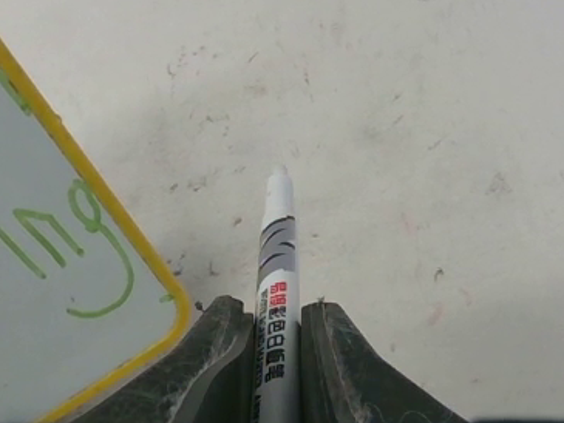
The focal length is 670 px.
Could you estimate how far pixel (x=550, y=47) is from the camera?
36.5 cm
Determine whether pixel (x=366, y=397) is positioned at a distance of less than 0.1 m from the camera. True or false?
true
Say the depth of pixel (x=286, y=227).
17.0 cm
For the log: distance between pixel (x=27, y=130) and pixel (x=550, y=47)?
27.5 cm
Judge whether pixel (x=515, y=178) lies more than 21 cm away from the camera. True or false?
true
